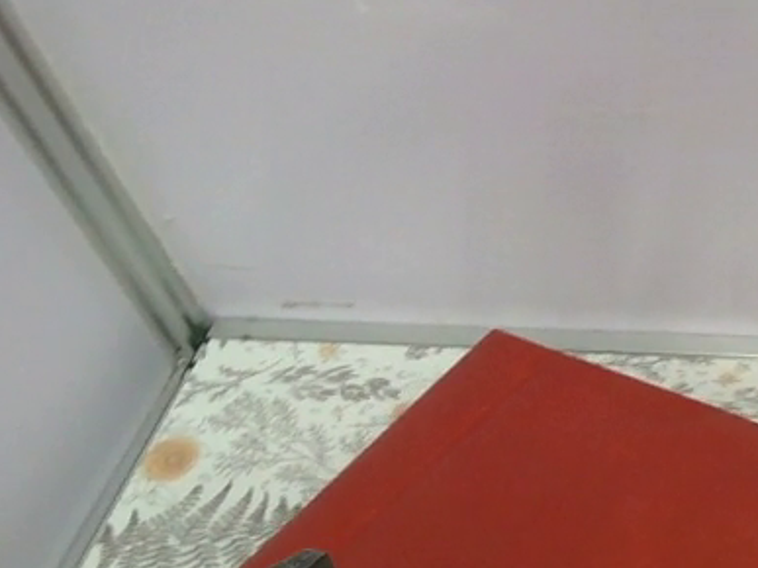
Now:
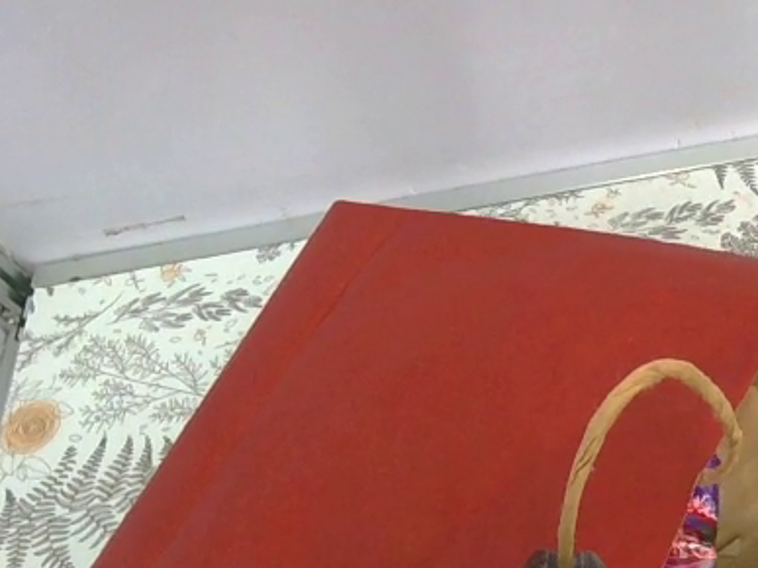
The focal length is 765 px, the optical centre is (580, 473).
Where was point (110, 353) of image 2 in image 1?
[257, 409]
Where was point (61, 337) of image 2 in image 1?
[220, 386]
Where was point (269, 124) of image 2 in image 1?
[449, 245]
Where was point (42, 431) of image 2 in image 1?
[179, 465]
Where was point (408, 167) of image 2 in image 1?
[560, 304]
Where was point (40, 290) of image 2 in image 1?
[214, 341]
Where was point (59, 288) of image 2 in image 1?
[231, 343]
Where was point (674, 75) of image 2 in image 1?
out of view
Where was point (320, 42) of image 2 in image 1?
[513, 188]
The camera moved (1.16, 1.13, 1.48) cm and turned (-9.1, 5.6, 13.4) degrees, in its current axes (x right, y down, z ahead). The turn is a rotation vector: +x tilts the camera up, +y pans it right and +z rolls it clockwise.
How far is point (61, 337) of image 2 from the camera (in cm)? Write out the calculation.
In image 1: (220, 386)
Lens distortion: too large to triangulate
Estimated depth ≈ 53.0 cm
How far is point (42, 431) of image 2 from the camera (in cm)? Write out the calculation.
In image 1: (179, 465)
Lens distortion: too large to triangulate
Estimated depth ≈ 49.5 cm
